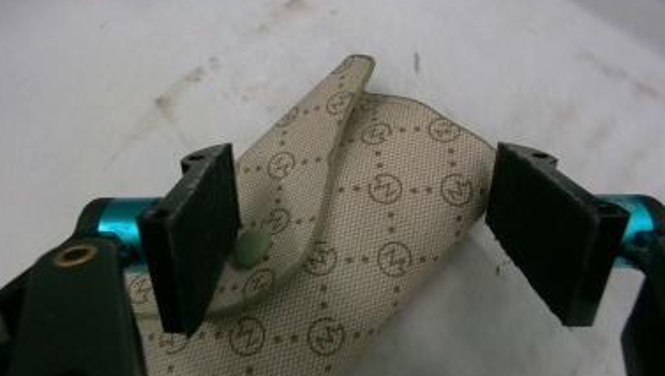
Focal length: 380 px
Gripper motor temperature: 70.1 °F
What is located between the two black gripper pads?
a patterned beige fabric item
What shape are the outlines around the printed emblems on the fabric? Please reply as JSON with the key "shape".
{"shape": "circle"}
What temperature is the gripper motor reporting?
70.1 °F
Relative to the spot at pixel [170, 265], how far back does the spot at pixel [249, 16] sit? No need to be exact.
about 10 centimeters
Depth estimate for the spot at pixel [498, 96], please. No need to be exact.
about 13 centimeters
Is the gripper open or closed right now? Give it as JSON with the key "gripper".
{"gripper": "open"}
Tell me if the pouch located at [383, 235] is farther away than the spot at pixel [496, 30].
no
